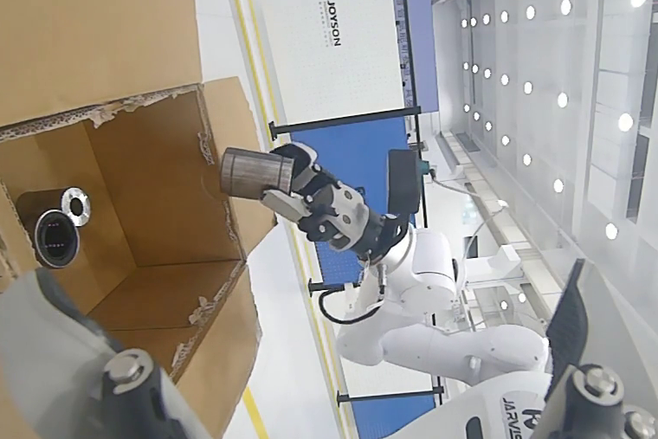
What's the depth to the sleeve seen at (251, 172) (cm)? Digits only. 42.9
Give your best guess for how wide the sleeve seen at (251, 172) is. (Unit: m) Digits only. 0.052
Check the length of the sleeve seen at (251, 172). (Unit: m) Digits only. 0.076
